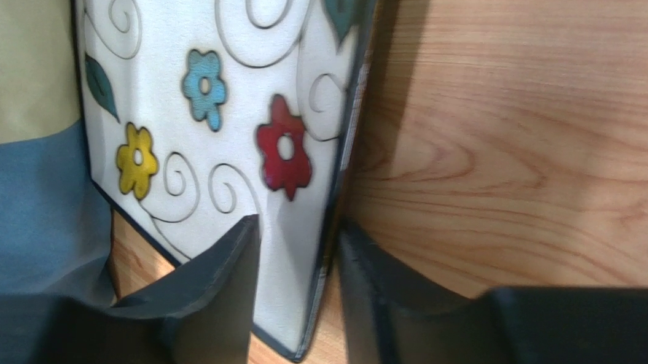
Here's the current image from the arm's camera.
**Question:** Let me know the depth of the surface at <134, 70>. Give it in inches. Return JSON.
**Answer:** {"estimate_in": 7.6}

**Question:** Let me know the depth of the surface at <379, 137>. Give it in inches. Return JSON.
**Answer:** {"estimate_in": 5.3}

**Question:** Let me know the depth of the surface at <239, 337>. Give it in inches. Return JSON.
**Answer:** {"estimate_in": 4.2}

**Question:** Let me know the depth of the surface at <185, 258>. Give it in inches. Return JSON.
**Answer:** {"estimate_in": 7.9}

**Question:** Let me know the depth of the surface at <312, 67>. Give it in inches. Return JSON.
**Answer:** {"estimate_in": 5.0}

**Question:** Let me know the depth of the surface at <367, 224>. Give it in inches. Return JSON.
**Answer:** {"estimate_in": 5.7}

